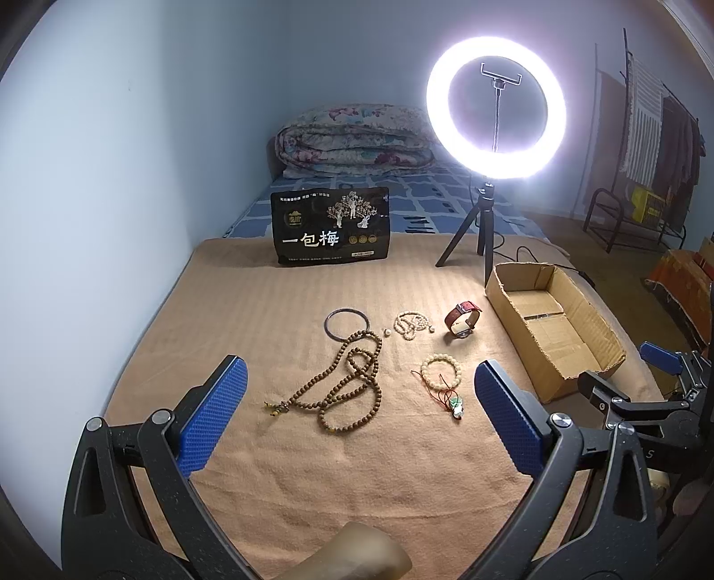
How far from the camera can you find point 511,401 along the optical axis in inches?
3.00

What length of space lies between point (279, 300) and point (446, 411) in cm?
33.1

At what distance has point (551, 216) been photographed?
5.607ft

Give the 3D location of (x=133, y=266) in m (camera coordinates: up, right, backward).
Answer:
(0.028, -0.413, -0.381)

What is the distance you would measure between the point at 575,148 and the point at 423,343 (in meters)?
2.127

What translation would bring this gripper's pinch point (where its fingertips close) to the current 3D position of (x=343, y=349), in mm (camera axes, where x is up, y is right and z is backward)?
(-63, -20, -256)

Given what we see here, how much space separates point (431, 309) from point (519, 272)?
0.196 meters

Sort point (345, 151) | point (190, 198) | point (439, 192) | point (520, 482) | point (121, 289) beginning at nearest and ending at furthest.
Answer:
1. point (520, 482)
2. point (121, 289)
3. point (190, 198)
4. point (439, 192)
5. point (345, 151)

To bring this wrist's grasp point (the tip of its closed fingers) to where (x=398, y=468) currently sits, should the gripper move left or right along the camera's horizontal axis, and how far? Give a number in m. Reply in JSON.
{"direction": "right", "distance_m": 0.045}

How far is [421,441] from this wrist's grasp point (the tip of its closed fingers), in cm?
22.0

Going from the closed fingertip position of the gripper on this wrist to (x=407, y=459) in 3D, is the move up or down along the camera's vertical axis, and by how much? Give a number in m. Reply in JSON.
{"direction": "down", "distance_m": 0.164}

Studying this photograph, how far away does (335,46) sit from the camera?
3.668 feet

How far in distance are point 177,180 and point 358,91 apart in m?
1.224

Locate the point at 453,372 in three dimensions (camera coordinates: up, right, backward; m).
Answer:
(-0.127, 0.133, -0.353)

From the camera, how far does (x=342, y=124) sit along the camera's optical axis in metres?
1.008

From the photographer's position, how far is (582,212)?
1.675 meters

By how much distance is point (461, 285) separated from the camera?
51.1 centimetres

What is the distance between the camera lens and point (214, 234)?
69.9cm

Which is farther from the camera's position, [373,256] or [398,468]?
[373,256]

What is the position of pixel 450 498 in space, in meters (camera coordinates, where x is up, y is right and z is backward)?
(-0.232, 0.098, -0.213)

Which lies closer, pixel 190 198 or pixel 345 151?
pixel 190 198

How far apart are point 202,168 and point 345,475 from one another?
733 mm

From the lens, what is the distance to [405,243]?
25.09 inches

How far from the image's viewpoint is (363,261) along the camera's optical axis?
57.7cm

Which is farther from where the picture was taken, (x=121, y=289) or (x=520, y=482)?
(x=121, y=289)

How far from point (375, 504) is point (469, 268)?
485 millimetres

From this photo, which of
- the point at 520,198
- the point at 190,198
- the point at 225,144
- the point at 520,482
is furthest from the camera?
the point at 520,198
